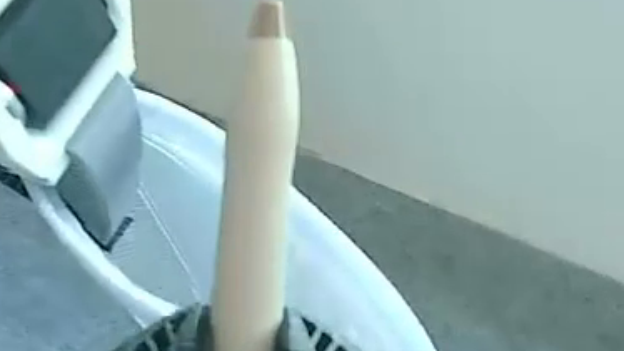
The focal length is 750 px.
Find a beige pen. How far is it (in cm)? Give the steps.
Location: (254, 184)
Opposite edges: (214, 289), (284, 295)
Span in the image = √((284 − 214)² + (295 − 289)²) = 70 px
Physical span ≈ 1.2 cm
Distance = focal length × physical span ÷ span in the image = 750 × 1.2 ÷ 70 = 12.9 cm
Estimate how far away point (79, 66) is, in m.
0.18
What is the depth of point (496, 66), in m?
0.52
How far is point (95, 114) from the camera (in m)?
0.19
